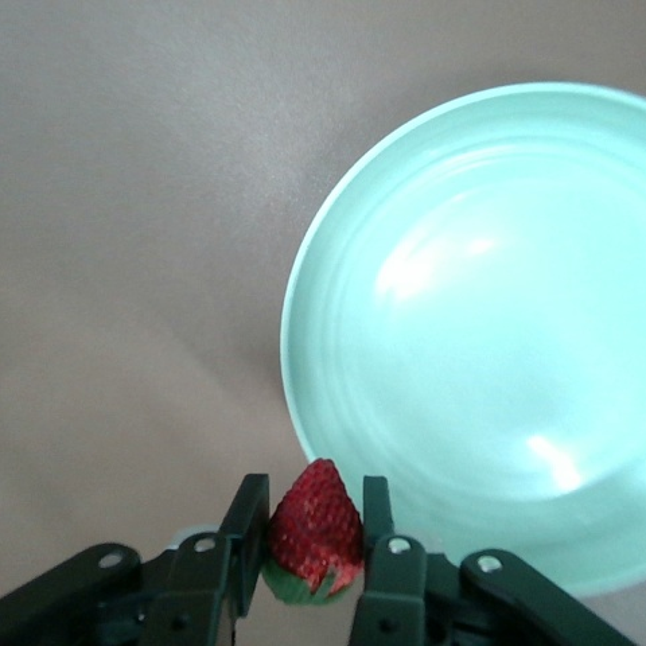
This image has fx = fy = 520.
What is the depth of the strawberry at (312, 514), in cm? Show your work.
True span ≈ 3.9 cm
Edges: (312, 462), (312, 603)
Span in pixels = 603 - 462 = 141 px
Depth = focal length * true span / span in pixels = 520 * 3.9 / 141 = 14.4 cm
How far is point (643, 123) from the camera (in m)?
0.20
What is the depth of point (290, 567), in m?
0.14
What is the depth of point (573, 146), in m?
0.21
